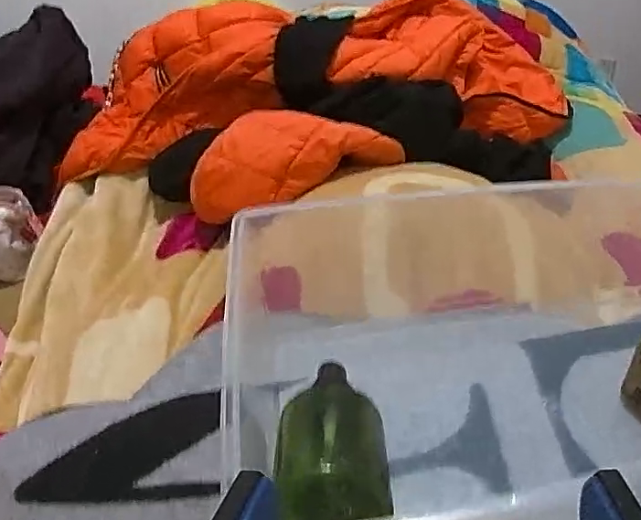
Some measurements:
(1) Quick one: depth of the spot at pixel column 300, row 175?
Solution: 51.5 cm
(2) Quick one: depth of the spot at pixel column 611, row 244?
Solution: 27.4 cm
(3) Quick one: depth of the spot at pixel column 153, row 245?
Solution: 62.7 cm
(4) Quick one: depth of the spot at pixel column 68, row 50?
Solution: 85.2 cm
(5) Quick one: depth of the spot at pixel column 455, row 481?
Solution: 21.3 cm
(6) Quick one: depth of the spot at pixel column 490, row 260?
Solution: 27.5 cm
